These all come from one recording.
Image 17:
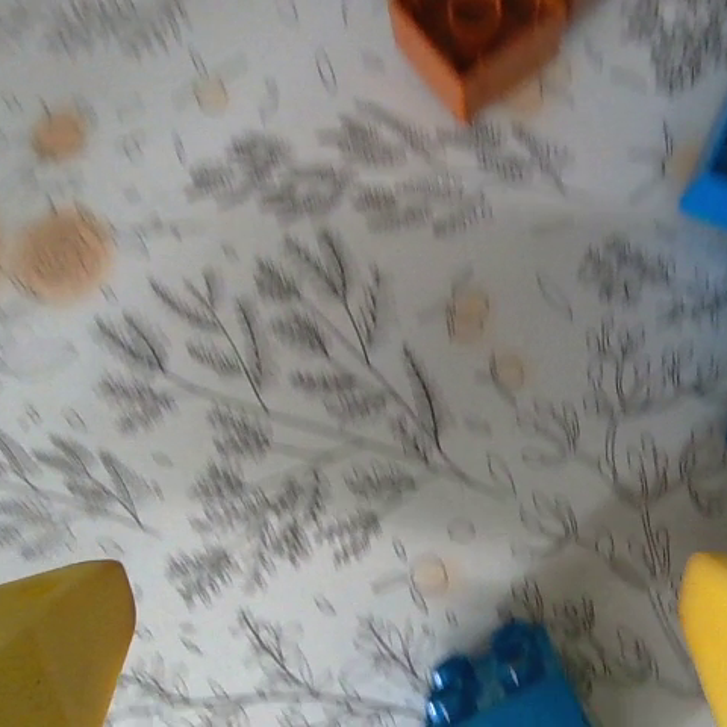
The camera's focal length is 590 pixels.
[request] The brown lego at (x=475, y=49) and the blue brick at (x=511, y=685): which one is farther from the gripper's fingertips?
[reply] brown lego
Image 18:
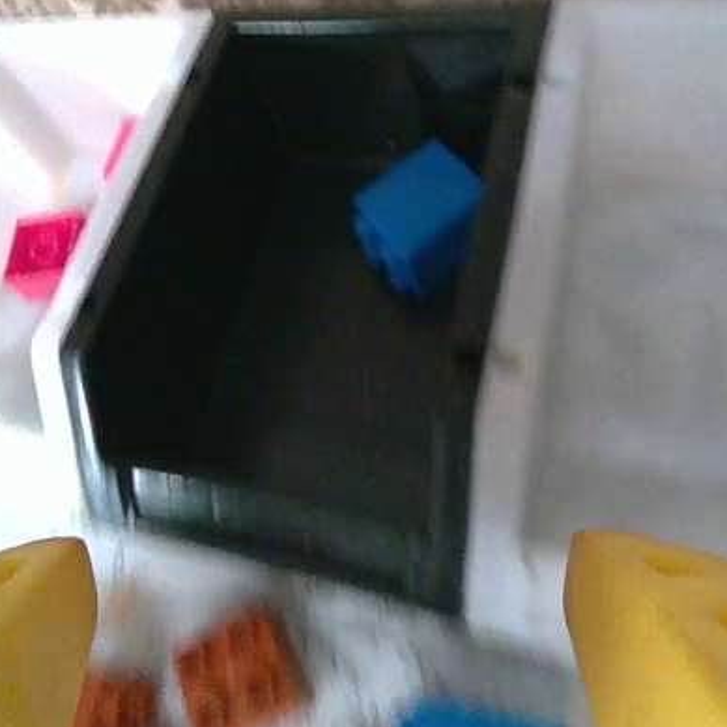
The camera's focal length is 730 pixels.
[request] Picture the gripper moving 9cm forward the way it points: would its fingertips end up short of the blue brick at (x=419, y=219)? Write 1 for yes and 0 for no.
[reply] 1
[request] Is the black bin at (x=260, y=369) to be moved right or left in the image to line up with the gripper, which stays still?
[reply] right
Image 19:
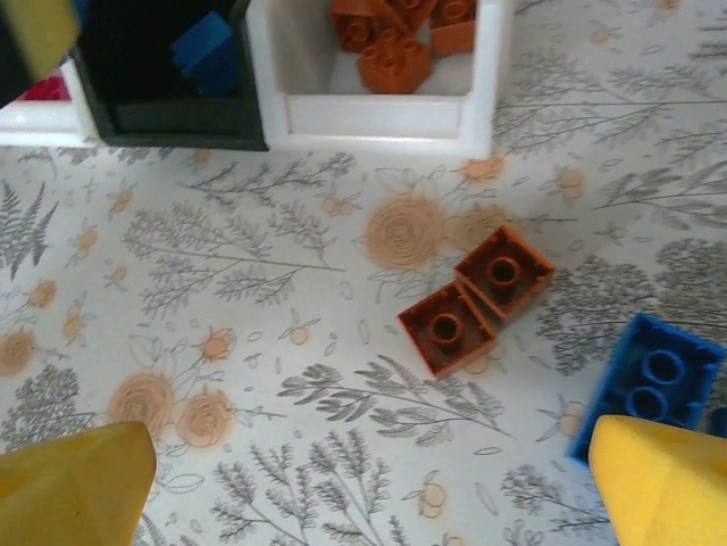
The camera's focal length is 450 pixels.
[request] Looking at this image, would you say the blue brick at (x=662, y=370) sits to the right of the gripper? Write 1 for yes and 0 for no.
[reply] 1
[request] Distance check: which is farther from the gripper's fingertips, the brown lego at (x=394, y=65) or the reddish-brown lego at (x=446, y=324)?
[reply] brown lego
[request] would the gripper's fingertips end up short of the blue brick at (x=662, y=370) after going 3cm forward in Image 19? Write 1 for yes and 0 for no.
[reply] 1
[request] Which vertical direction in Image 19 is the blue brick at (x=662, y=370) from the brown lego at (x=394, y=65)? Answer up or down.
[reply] down
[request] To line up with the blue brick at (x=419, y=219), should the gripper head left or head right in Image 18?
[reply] right
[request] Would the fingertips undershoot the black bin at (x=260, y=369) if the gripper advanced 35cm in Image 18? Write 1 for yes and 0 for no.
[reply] 0
